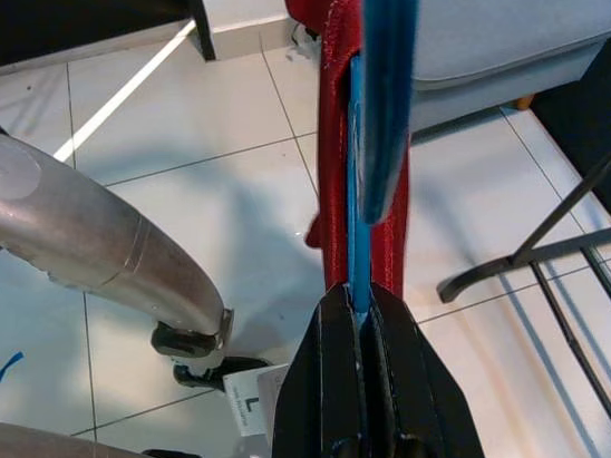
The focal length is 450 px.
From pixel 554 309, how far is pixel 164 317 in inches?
26.07

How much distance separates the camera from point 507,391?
32.45 inches

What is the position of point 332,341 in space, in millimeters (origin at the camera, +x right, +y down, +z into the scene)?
(5, 20, 81)

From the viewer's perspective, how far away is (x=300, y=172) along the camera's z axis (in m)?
1.115

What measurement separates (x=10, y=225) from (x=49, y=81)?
1.166 m

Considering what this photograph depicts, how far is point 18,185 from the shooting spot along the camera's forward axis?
0.331m

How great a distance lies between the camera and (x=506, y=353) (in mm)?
858

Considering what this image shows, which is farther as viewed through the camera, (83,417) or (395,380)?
(83,417)

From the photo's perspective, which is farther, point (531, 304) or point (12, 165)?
point (531, 304)

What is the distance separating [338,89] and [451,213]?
947 mm

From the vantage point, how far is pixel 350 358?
78 millimetres

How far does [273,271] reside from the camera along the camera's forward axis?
984mm

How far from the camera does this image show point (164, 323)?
56.0 cm

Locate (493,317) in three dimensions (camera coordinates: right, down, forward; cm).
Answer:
(38.5, 18.0, 89.4)

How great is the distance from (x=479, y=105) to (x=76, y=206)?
850 mm

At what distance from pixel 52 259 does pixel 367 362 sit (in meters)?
0.350

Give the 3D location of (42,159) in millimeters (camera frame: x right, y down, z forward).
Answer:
(-203, -53, 352)

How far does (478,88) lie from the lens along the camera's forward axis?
888 millimetres

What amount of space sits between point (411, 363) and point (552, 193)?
111.1cm

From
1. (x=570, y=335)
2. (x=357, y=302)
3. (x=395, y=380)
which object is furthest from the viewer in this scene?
(x=570, y=335)

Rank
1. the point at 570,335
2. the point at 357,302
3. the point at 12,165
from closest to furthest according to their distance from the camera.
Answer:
the point at 357,302 < the point at 12,165 < the point at 570,335

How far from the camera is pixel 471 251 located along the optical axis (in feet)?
3.159

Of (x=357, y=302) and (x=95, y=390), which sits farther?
(x=95, y=390)
